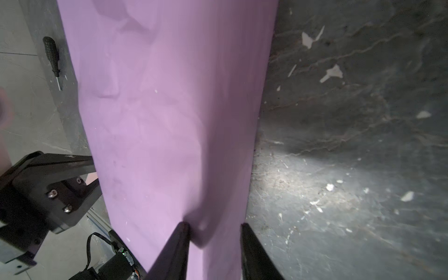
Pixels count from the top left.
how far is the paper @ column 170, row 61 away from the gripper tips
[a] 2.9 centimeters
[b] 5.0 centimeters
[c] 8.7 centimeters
c
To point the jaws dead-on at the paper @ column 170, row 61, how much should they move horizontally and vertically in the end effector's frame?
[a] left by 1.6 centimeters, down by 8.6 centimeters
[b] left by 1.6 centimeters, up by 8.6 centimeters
b
